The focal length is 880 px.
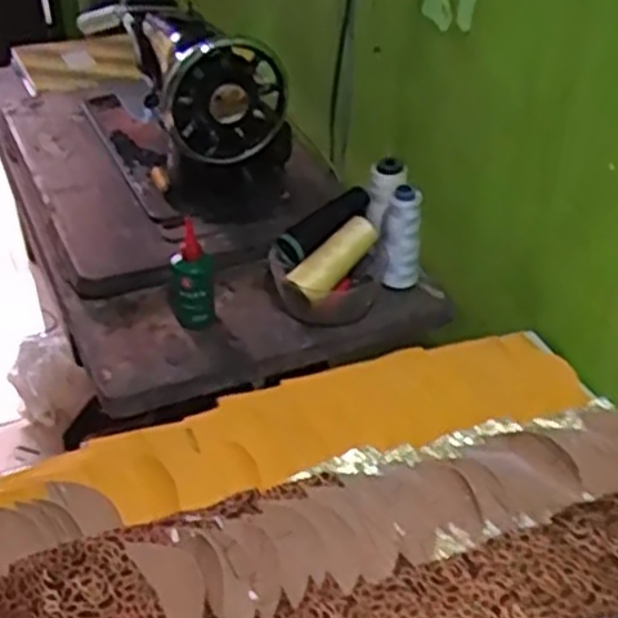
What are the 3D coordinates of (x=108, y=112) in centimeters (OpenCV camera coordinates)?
(-30.0, -29.4, 133.4)

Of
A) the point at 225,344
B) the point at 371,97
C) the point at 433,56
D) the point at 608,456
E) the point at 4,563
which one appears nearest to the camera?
the point at 4,563

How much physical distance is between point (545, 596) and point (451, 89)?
1.873ft

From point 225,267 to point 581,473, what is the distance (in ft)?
1.528

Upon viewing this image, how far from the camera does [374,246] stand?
0.963m

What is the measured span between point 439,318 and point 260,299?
0.203 metres

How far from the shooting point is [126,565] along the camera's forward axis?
0.667m

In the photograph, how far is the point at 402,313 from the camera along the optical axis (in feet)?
3.155

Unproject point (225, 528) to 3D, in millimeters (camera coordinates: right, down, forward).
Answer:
(-66, 175, 692)

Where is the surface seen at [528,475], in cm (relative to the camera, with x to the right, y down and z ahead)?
(18.5, 14.1, 74.3)

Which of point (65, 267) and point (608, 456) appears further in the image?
point (65, 267)

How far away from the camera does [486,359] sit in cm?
84.6

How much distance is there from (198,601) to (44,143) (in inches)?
30.83

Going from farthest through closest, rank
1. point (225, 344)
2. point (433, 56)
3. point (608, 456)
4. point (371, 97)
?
point (371, 97) → point (433, 56) → point (225, 344) → point (608, 456)

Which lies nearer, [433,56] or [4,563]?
[4,563]

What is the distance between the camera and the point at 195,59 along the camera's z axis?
0.947 meters

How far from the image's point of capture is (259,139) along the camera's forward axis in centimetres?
102.6

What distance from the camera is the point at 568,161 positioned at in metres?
0.822

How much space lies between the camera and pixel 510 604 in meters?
0.641

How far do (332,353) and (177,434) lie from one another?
0.222m

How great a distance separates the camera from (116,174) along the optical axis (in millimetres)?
1122

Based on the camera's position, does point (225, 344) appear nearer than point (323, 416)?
No

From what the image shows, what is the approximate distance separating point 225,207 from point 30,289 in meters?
1.623
